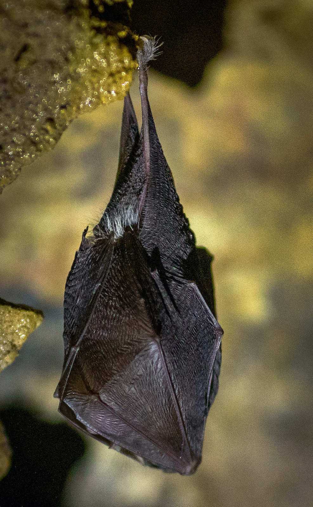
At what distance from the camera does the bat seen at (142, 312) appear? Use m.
The z-distance from the camera to the bat seen at (142, 312) is 0.074 m.
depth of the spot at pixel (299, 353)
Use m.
Measured from the camera, the spot at pixel (299, 353) is 0.101 m away.
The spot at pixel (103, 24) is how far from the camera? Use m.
As far as I can tell, the spot at pixel (103, 24) is 0.074 m from the camera.
